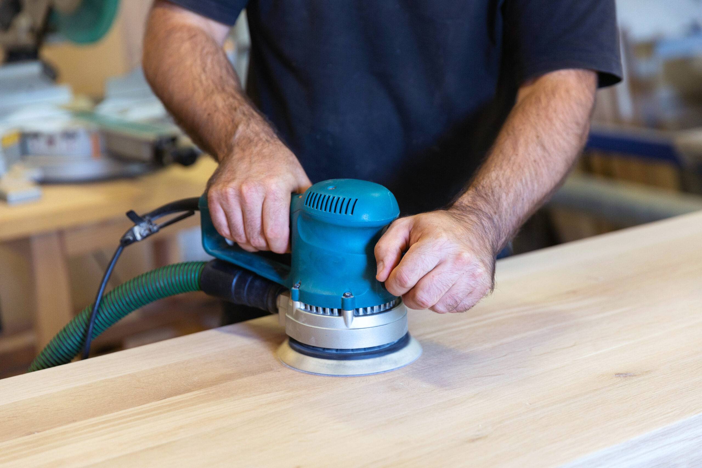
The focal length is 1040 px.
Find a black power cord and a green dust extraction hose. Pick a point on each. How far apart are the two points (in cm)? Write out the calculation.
Black power cord: at (133, 237), depth ~ 118.9 cm
Green dust extraction hose: at (120, 308), depth ~ 115.3 cm
Offset across the image ~ 7.9 cm
Depth offset = 118.9 - 115.3 = 3.6 cm
Distance = sqrt(offset across the image**2 + depth offset**2) = sqrt(7.9**2 + 3.6**2) = 8.7 cm
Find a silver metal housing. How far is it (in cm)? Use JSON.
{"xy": [342, 324], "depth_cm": 103.1}
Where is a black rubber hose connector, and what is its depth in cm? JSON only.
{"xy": [239, 285], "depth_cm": 112.4}
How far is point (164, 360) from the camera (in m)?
1.077
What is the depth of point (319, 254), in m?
1.026
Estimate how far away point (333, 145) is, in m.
1.386
